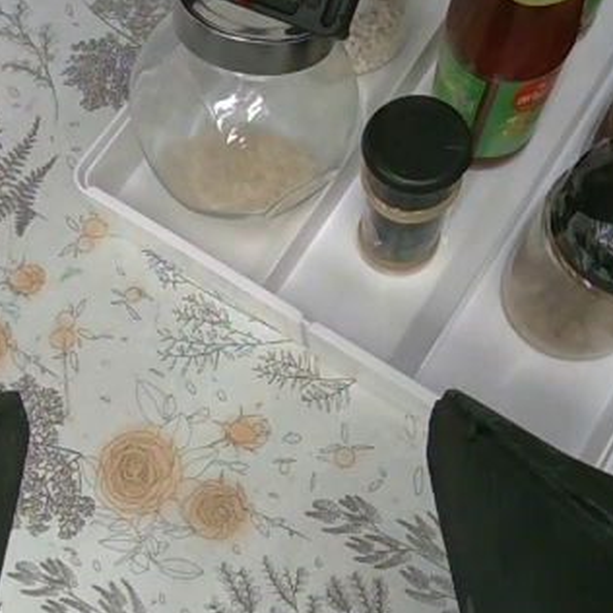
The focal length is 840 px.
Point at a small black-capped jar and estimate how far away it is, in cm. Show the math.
Pixel: (416, 136)
Endpoints: (364, 183), (459, 185)
Apparent span = sqrt((459 - 364)**2 + (185 - 183)**2) = 95 px
Real span ~ 3.5 cm
Depth = focal length * real span / apparent span = 840 * 3.5 / 95 = 30.9 cm
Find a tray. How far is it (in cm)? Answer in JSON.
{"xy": [410, 330], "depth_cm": 40.1}
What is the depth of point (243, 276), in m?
0.42
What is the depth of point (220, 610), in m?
0.38
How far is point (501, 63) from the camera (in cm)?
33.3
